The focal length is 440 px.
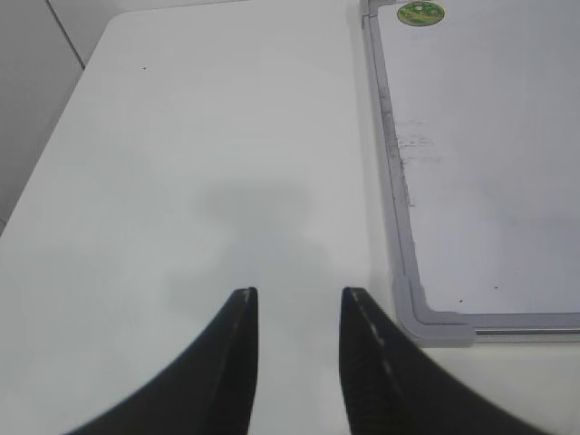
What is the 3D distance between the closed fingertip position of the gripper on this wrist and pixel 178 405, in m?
0.056

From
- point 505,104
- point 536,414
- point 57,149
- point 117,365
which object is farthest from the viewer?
point 57,149

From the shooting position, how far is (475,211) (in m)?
0.359

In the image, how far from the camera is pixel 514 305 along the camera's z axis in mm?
308

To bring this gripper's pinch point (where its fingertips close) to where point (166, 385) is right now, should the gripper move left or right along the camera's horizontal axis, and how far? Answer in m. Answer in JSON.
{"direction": "left", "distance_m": 0.023}

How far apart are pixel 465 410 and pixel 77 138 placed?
1.631 ft

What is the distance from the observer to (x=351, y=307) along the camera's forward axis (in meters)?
0.104

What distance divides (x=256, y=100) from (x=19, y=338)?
1.027 ft

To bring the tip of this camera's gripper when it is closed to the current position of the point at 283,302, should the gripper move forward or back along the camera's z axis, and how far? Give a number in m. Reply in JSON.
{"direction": "forward", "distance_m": 0.215}

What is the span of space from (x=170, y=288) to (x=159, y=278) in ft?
0.046

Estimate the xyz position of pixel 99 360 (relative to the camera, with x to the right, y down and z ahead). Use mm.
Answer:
(-136, 112, 320)

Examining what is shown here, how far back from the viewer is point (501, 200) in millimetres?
363

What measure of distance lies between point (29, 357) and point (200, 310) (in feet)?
0.416

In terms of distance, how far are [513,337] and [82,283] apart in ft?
1.057

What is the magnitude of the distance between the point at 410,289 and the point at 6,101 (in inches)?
17.24

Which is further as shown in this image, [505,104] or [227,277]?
[505,104]

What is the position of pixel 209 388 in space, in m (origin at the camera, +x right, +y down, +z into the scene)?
(-0.013, 0.030, 0.072)

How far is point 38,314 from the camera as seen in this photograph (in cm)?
35.0

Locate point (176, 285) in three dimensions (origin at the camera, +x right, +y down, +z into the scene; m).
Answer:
(-0.090, 0.066, 0.352)

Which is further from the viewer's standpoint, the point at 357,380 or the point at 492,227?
the point at 492,227

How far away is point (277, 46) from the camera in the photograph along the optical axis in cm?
55.3

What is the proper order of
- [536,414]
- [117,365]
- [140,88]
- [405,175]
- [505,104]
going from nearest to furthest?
[536,414] → [117,365] → [405,175] → [505,104] → [140,88]

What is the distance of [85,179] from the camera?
17.34 inches

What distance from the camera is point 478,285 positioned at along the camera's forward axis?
1.048 feet

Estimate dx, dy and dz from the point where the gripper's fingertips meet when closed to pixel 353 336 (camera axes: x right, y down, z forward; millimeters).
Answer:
(11, -6, -21)

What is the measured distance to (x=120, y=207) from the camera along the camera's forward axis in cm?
41.2

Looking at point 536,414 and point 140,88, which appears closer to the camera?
point 536,414
